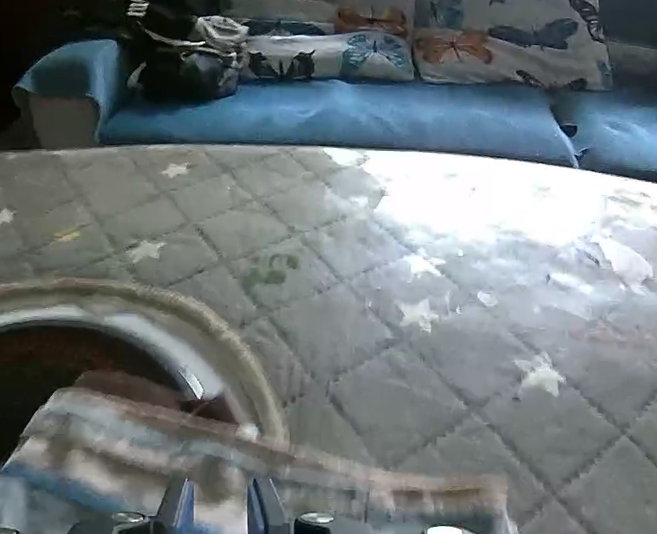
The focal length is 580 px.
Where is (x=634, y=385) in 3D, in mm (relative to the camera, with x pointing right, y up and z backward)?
(155, -52, -258)

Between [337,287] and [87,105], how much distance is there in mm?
1155

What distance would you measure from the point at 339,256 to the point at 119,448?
181mm

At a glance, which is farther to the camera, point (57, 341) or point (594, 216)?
point (594, 216)

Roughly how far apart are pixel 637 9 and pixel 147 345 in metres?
1.802

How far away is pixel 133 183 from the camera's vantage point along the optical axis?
0.435 meters

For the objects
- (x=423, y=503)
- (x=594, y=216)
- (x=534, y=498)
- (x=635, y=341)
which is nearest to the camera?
(x=423, y=503)

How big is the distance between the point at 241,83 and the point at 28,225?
1216 mm

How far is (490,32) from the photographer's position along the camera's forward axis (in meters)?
1.528

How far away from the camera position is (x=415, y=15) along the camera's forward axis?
156.1 centimetres

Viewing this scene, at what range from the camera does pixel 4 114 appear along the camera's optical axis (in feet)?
7.807

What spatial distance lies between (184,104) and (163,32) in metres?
0.218

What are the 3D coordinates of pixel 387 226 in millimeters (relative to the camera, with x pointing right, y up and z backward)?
(37, 26, -369)

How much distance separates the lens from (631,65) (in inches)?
60.26

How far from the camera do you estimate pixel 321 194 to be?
1.325ft

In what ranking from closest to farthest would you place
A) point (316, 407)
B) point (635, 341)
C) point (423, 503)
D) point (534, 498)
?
point (423, 503) → point (534, 498) → point (316, 407) → point (635, 341)

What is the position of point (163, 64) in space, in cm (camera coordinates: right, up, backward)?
(-39.6, 52.5, -137.8)

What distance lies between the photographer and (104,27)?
1401 mm

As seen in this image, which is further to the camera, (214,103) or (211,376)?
(214,103)

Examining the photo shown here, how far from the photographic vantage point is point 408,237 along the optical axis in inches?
14.15

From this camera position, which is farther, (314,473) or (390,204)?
(390,204)

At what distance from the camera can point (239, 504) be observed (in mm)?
187

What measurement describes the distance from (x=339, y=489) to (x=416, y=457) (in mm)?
51
